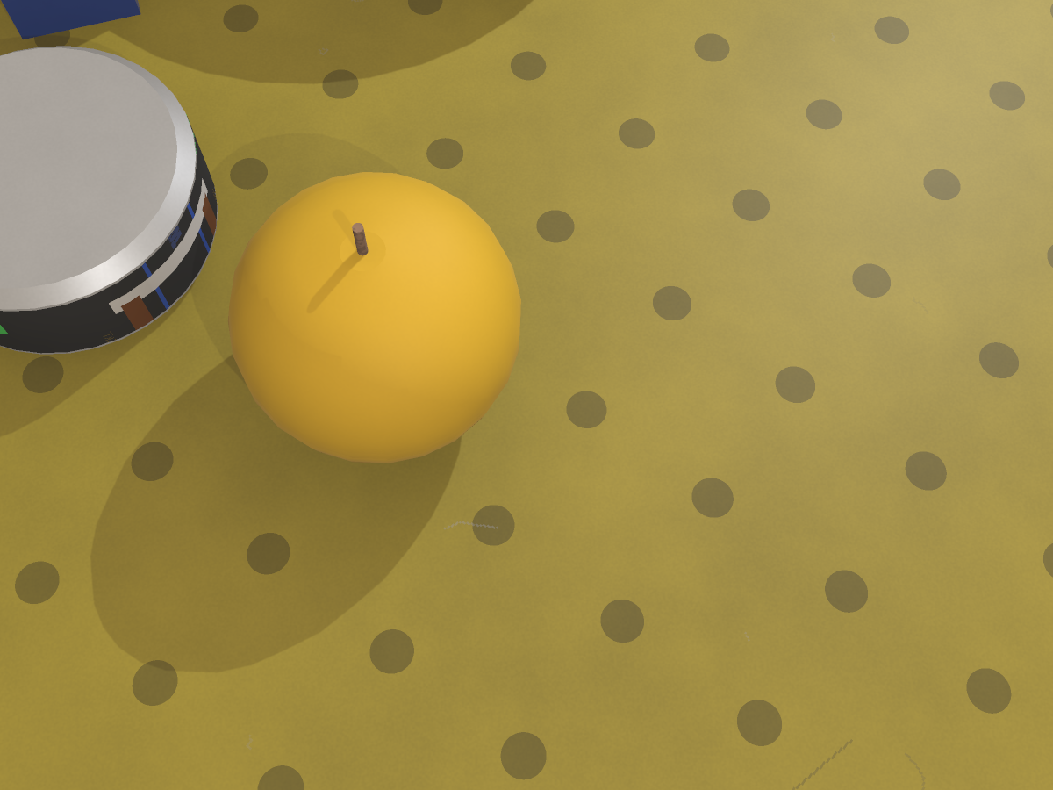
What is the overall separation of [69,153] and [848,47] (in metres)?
0.241

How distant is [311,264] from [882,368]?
0.166 metres

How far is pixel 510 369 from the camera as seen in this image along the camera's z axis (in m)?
0.297

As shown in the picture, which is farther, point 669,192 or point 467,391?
point 669,192

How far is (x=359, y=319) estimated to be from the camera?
26.5 centimetres

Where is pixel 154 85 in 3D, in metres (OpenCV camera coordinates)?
(-0.104, -0.086, 0.328)

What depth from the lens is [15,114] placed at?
1.058 feet

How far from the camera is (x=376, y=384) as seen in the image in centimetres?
26.9

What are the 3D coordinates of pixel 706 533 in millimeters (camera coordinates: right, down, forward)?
(48, 37, 315)

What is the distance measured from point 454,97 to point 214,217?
84mm

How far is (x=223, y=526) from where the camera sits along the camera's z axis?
0.314 metres

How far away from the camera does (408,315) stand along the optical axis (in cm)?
26.7

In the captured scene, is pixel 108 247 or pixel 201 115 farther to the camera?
pixel 201 115

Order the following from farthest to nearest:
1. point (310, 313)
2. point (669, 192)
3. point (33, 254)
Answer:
1. point (669, 192)
2. point (33, 254)
3. point (310, 313)

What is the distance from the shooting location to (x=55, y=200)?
0.312 meters

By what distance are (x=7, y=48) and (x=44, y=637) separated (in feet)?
0.630

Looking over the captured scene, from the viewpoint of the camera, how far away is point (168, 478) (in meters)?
0.319

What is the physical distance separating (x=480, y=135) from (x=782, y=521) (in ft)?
0.490

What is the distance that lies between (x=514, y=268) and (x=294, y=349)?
0.096m

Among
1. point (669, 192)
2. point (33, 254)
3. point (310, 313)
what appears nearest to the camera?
point (310, 313)

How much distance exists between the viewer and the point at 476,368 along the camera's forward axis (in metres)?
0.279

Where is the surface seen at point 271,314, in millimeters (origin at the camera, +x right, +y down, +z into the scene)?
(-59, -19, 271)
